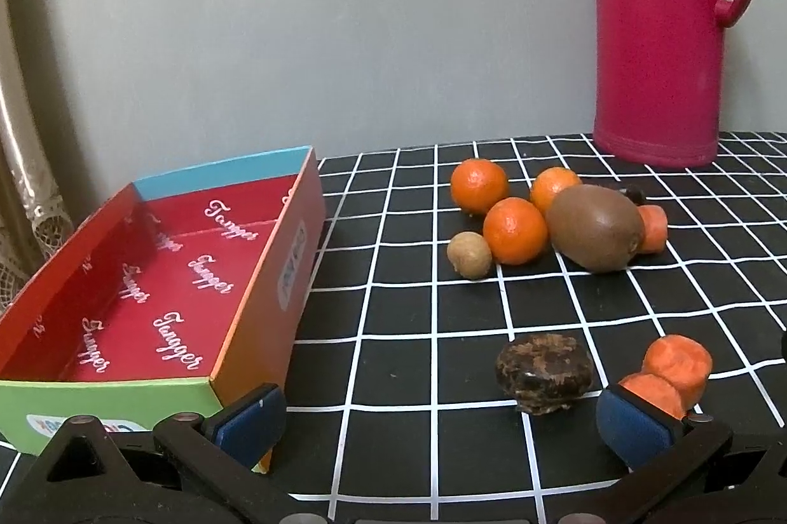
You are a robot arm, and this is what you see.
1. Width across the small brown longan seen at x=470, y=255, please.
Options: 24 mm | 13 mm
24 mm
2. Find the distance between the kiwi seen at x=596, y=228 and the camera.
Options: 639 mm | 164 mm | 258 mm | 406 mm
258 mm
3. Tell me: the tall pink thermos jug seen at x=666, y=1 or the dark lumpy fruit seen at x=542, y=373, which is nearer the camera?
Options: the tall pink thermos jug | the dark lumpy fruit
the dark lumpy fruit
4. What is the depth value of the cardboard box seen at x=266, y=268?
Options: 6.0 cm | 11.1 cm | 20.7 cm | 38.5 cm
20.7 cm
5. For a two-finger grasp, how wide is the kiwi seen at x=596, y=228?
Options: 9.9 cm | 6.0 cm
6.0 cm
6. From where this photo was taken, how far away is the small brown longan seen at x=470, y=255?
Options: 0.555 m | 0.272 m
0.272 m
